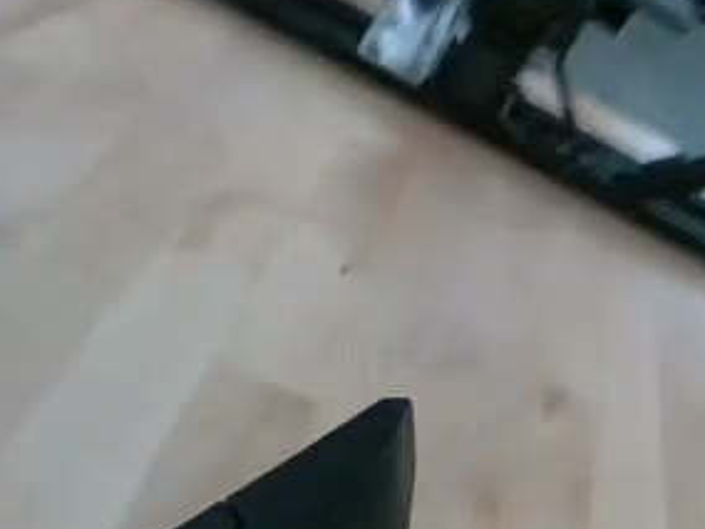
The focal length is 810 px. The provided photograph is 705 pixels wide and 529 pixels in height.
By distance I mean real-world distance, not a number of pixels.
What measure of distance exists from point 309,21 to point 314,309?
0.256 meters

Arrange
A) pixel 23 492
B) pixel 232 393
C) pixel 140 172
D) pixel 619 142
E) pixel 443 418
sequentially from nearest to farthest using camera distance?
1. pixel 23 492
2. pixel 232 393
3. pixel 443 418
4. pixel 140 172
5. pixel 619 142

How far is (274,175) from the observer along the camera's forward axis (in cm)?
46.6

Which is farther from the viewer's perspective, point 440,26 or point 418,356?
point 440,26

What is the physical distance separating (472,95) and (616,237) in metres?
0.146

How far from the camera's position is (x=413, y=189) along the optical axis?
1.664 feet

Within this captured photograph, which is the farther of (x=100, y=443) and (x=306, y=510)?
(x=100, y=443)

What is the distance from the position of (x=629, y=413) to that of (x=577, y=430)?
4.5 cm

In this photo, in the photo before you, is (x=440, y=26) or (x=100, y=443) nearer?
(x=100, y=443)

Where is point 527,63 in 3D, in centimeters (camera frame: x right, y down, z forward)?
(12.5, -14.4, 56.6)

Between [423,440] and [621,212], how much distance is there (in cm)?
30.0

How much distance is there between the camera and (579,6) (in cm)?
51.2

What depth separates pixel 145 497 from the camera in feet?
1.007

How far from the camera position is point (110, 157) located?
430mm

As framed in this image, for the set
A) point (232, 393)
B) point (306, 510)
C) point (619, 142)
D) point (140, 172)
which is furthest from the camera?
point (619, 142)

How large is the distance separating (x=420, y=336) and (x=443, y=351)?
0.014m

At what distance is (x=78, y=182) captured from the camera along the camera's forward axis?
409 mm

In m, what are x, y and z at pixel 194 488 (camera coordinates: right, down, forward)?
(-0.057, 0.083, 0.316)

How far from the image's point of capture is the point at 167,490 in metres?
0.312

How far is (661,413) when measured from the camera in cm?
44.1

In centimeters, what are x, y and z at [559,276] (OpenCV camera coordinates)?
(13.2, 0.8, 49.9)

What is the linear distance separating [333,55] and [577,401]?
299 mm

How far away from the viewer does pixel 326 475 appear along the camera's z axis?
0.082m
